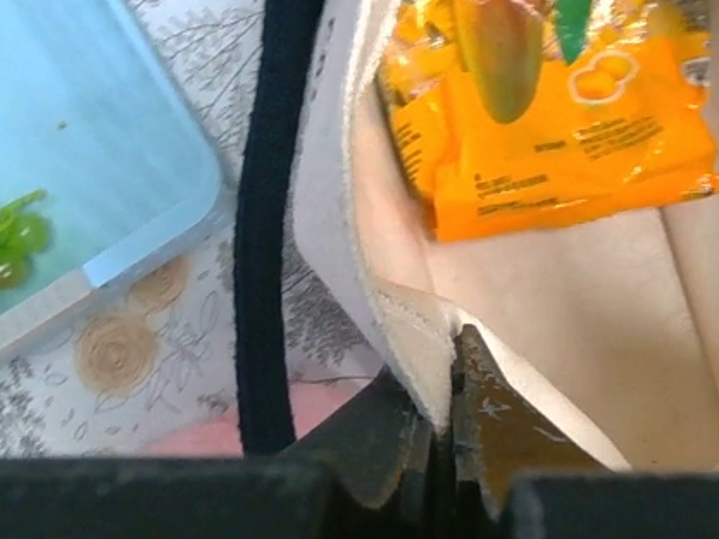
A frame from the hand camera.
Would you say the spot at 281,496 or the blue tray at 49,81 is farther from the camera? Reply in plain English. In terms of distance to the camera, between the spot at 281,496 and the blue tray at 49,81 the larger belongs to the blue tray at 49,81.
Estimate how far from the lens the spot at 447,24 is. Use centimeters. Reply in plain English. From where the picture was taken, the spot at 447,24 is about 31.6 centimeters away.
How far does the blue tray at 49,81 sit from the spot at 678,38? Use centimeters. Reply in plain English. The Euclidean distance from the spot at 678,38 to the blue tray at 49,81 measures 30.7 centimeters.
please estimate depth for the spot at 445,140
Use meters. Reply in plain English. The camera sees the spot at 445,140 at a depth of 0.322 meters.
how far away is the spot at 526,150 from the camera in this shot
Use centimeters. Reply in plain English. The spot at 526,150 sits 32.5 centimeters from the camera.
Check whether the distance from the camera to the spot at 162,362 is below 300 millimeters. no
